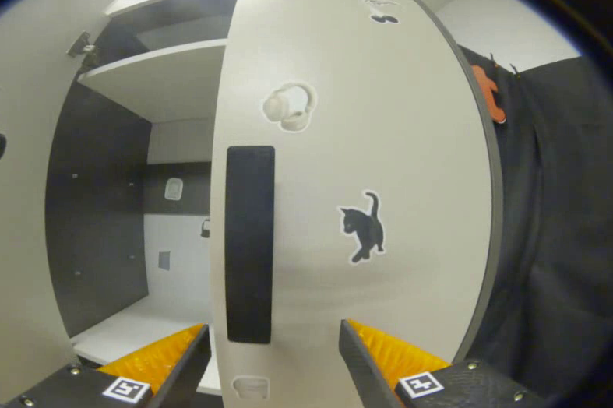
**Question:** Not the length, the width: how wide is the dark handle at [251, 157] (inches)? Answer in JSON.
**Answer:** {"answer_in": 1.0}

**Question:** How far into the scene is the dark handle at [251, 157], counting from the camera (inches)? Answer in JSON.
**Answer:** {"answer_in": 5.4}

